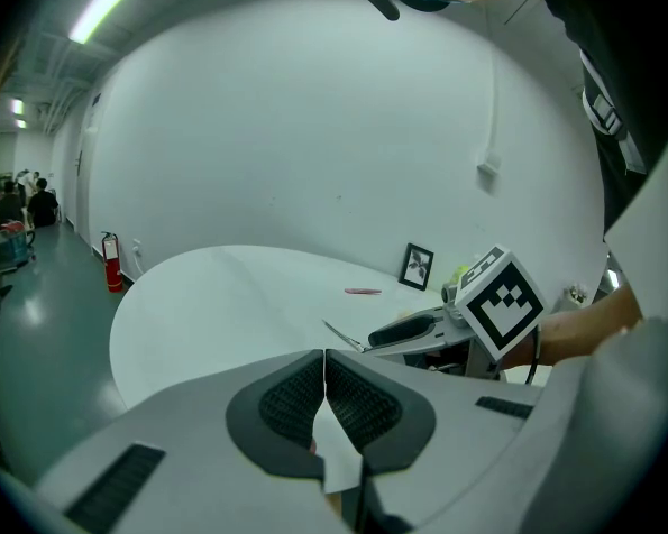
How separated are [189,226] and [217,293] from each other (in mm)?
738

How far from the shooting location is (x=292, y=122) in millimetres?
531

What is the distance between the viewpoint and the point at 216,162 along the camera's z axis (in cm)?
58.5

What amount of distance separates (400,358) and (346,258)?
20.52 inches

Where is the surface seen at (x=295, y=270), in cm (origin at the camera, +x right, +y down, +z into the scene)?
(-9.7, 1.0, 42.5)

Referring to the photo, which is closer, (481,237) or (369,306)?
(369,306)

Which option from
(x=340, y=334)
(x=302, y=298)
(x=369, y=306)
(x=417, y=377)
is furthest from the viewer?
(x=369, y=306)

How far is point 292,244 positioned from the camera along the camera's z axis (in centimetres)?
66.8

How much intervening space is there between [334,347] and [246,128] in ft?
2.77

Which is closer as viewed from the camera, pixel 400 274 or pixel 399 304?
pixel 399 304

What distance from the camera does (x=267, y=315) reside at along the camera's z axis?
23.8 cm

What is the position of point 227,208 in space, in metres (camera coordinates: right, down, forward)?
(-0.464, -0.260, 0.643)

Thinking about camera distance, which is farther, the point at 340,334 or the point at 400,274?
the point at 400,274

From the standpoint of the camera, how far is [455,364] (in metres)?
0.15

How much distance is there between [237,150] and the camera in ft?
1.87

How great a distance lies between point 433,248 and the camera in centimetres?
63.6

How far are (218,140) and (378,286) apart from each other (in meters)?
0.90

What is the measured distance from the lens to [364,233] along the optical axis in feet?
2.10

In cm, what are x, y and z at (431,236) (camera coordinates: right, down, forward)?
(38.7, -12.1, 62.4)

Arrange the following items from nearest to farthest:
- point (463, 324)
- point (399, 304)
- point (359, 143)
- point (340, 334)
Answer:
point (463, 324)
point (340, 334)
point (399, 304)
point (359, 143)

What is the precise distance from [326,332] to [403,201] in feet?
1.84

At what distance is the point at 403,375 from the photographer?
2.61 inches

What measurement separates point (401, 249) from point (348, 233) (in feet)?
0.71
